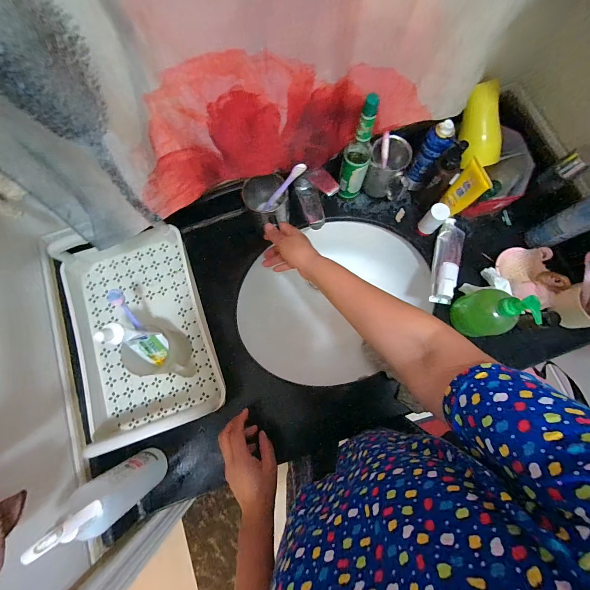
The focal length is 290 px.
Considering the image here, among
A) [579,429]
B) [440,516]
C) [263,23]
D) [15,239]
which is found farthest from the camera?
[15,239]

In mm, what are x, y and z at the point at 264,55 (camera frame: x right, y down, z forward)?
(-34, -269, 324)

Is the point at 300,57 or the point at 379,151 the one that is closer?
the point at 300,57

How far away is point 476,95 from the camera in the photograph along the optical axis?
1.701 feet

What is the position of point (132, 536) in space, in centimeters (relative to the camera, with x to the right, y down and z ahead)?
(-27.6, 41.1, 49.0)

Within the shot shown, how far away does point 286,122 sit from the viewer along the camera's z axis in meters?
0.411

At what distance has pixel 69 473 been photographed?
1.406ft

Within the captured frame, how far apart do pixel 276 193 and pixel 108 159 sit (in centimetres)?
27.4

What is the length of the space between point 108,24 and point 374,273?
64.1cm

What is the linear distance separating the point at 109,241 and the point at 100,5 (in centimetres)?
26.4

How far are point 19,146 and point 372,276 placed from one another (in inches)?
26.64

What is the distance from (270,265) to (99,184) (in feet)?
0.933

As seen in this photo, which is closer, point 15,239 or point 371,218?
point 15,239

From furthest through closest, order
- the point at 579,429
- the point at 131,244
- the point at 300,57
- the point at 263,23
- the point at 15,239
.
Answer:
the point at 131,244 > the point at 15,239 > the point at 300,57 > the point at 263,23 > the point at 579,429

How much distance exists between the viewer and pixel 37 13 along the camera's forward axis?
0.737 ft

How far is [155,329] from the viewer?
1.524 feet

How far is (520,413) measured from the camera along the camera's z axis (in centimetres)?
21.8

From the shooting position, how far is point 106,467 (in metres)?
0.483

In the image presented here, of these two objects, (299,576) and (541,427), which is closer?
(541,427)

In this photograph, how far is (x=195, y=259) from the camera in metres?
0.632

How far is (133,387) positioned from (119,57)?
0.484 meters

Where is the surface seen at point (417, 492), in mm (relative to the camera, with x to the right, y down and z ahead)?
(106, 170, 249)

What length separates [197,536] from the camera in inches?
43.43
